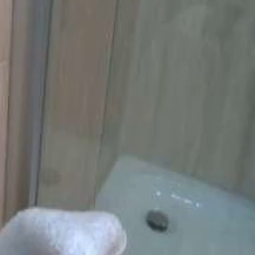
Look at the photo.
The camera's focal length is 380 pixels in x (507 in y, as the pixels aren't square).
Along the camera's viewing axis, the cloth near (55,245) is 18 cm out.
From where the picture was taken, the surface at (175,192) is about 53 cm away.
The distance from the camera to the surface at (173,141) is 54 cm.
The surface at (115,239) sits 20 cm from the camera.
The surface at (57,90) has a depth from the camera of 52 cm.
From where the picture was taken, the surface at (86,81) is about 51 cm away.
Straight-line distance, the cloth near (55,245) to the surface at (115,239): 3 cm.
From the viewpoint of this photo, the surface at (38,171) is 54 cm away.
